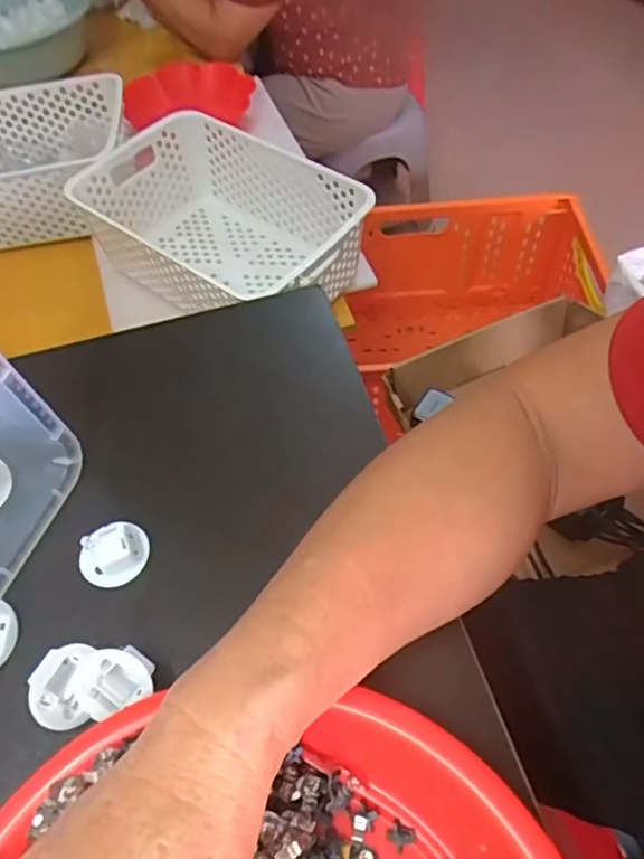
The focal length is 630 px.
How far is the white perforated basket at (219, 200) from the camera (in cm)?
74.5
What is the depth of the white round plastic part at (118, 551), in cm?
30.1
